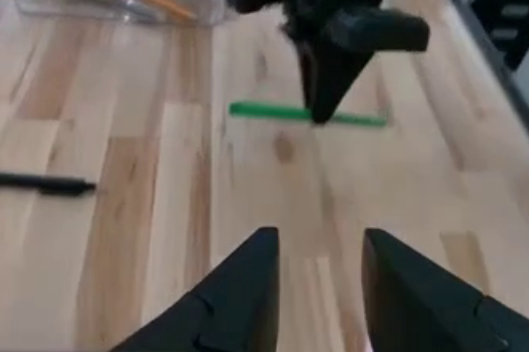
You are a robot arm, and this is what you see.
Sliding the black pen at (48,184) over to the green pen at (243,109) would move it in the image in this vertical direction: up.
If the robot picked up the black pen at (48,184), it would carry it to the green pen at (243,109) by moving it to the right in the frame.
